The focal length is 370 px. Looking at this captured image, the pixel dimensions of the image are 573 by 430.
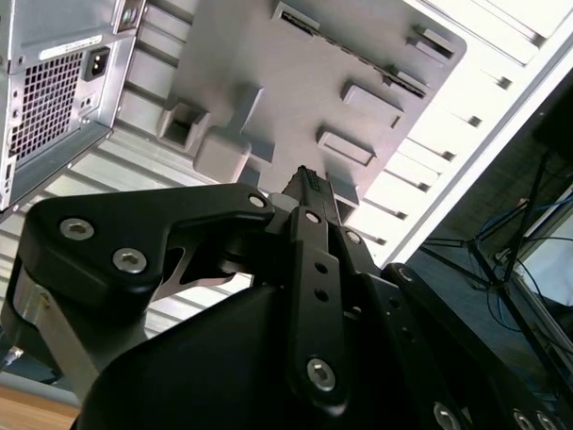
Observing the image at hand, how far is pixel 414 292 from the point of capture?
0.113 m

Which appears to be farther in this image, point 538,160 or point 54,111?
point 538,160

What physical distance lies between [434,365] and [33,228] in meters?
0.088

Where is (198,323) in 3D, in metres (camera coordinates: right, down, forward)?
(-0.017, 0.021, 0.073)

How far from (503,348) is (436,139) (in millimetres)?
1777

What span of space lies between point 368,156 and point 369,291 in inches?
10.98

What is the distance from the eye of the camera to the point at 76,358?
0.231 feet

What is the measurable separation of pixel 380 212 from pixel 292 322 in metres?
0.353

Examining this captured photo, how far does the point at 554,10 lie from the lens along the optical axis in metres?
0.305

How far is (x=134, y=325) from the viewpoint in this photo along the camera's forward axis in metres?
0.078

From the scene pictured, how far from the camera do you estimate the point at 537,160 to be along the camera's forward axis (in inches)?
49.03

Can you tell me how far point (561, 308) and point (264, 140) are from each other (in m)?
1.553

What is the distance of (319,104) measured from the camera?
34.4 cm

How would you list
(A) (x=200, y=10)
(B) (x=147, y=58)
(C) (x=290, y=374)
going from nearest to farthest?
(C) (x=290, y=374), (A) (x=200, y=10), (B) (x=147, y=58)

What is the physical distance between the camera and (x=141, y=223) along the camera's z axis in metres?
0.087

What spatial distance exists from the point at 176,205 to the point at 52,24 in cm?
16.5

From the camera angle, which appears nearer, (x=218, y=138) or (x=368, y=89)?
(x=218, y=138)

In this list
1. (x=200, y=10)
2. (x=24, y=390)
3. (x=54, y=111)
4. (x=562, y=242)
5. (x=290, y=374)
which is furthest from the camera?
(x=562, y=242)

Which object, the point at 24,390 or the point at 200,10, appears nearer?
the point at 200,10

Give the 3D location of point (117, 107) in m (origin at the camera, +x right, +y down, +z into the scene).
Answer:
(-0.160, -0.102, 0.349)

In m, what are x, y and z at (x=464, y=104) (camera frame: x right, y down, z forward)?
(0.166, -0.103, 0.347)

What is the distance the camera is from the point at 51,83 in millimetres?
246

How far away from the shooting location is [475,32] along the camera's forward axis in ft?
1.032
